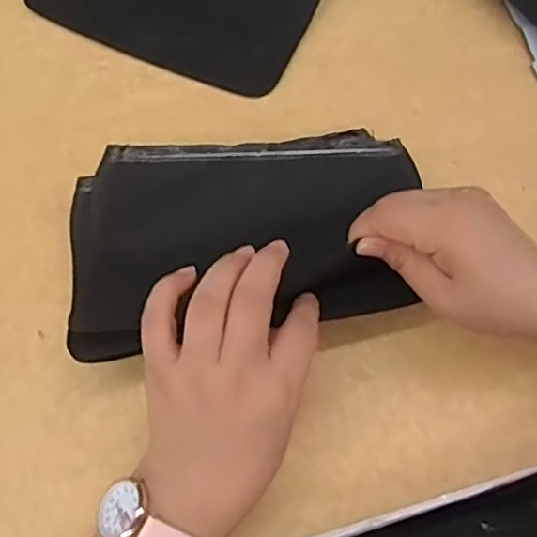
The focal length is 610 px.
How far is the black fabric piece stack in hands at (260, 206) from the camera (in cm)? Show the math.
Edges: (71, 208), (422, 186)
True size ≈ 22.6 cm
Apparent size = sqrt((422 - 71)^2 + (208 - 186)^2) = 352 px
Distance from the camera = focal length * true size / apparent size = 610 * 22.6 / 352 = 39.2 cm
